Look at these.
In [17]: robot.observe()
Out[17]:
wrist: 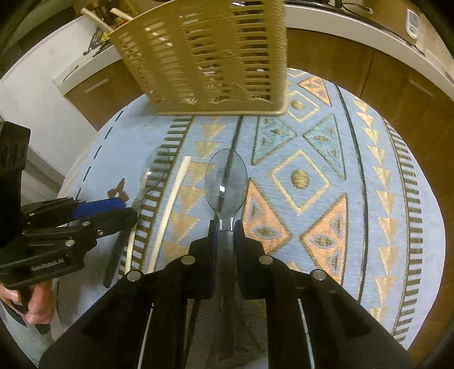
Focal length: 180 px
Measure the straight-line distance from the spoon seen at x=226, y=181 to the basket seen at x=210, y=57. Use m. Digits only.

0.118

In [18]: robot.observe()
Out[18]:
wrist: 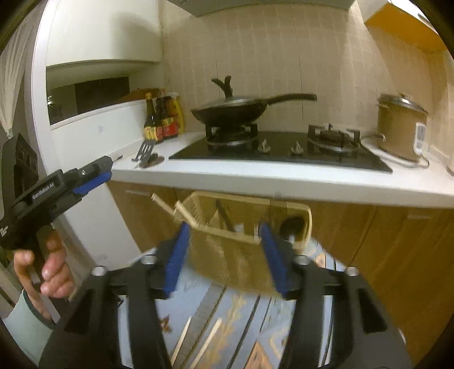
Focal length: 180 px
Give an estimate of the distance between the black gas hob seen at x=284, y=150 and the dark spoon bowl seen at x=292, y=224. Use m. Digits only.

0.355

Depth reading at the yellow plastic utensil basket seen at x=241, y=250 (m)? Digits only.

0.200

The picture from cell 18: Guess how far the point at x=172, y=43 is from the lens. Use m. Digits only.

0.792

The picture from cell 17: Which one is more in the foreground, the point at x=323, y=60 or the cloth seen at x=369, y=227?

cloth seen at x=369, y=227

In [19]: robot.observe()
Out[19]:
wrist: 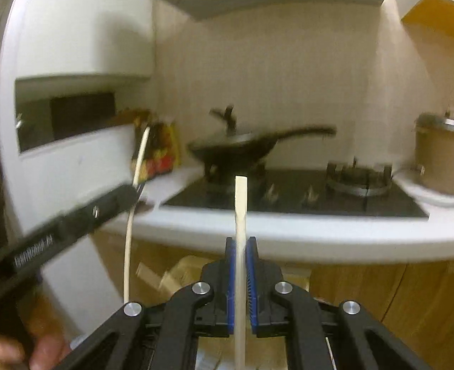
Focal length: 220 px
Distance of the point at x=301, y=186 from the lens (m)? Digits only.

0.636

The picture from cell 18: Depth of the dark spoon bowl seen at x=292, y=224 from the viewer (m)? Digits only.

0.209

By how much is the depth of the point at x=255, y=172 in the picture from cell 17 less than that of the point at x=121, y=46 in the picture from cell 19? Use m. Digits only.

0.616

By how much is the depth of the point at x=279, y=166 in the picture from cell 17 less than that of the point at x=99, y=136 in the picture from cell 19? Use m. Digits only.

0.598

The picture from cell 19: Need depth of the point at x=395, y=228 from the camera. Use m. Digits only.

0.343

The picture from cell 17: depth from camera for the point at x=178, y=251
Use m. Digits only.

0.137

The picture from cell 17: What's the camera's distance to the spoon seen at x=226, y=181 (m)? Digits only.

0.150

